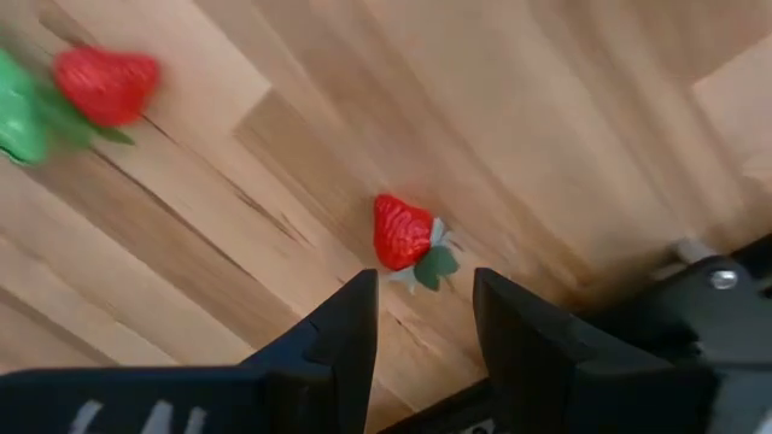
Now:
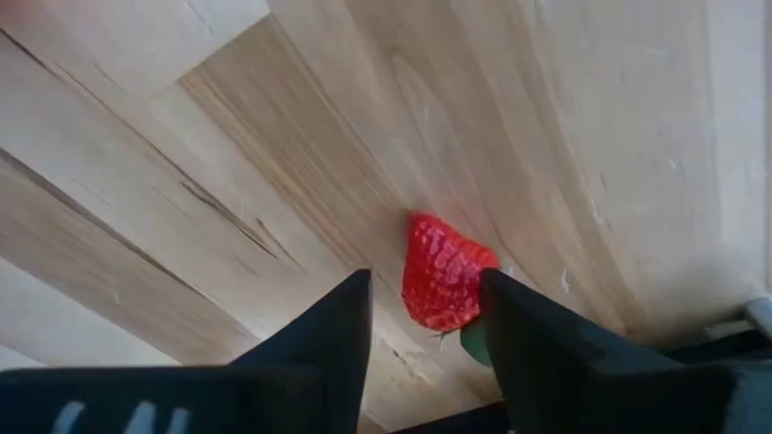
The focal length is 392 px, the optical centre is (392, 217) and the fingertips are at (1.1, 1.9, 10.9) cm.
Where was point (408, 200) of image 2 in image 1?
[375, 190]
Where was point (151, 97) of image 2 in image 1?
[218, 144]
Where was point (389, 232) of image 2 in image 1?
[363, 211]
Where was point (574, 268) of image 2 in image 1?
[512, 230]
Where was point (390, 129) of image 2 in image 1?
[352, 144]
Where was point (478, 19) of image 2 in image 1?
[384, 72]
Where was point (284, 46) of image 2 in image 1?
[283, 105]
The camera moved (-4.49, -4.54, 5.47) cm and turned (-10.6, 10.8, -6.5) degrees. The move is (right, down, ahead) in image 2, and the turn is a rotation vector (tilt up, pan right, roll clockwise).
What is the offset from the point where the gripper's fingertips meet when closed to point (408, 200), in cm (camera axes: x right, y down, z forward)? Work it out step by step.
Match in image 1: (375, 190)
Lens distortion: small
Corrected for the turn = (375, 190) rotated by (10.6, -10.8, 6.5) degrees = (305, 107)
Disparity in x = 305 - 408 = -103 px
Pixels from centre = 305 - 392 = -87 px
Depth = (focal length * move right - pixels from centre * move ahead) / disparity = (392 * (-4.49) - (-87) * 5.47) / (-103) = (-1760.08 - (-475.89)) / (-103) = -1284.19 / (-103) = 12.5 cm
Right of the camera = (x - centre x) * depth / focal length = (408 - 392) * 12.5 / 392 = 0.5 cm
Down from the camera = (y - centre y) * depth / focal length = (200 - 217) * 12.5 / 392 = -0.5 cm
From the fingertips = (right, down, depth) - fingertips = (0.5, -0.5, 12.5) - (1.1, 1.9, 10.9) = (-0.6, -2.4, 1.6) cm
Between the fingers? no
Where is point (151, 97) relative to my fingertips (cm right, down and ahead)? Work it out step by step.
Match in image 1: (218, 144)
Lens distortion: small
Corrected for the turn = (218, 144) rotated by (10.6, -10.8, 6.5) degrees = (121, 24)
Disparity in y = 24 - 97 = -73 px
Pixels from centre = 24 - 217 = -193 px
Depth = (focal length * move down - pixels from centre * move ahead) / disparity = (392 * (-4.54) - (-193) * 5.47) / (-73) = (-1779.68 - (-1055.71)) / (-73) = -723.97 / (-73) = 9.9 cm
Right of the camera = (x - centre x) * depth / focal length = (151 - 392) * 9.9 / 392 = -6.1 cm
Down from the camera = (y - centre y) * depth / focal length = (97 - 217) * 9.9 / 392 = -3.0 cm
From the fingertips = (right, down, depth) - fingertips = (-6.1, -3.0, 9.9) - (1.1, 1.9, 10.9) = (-7.2, -4.9, -1.0) cm
Between the fingers? no
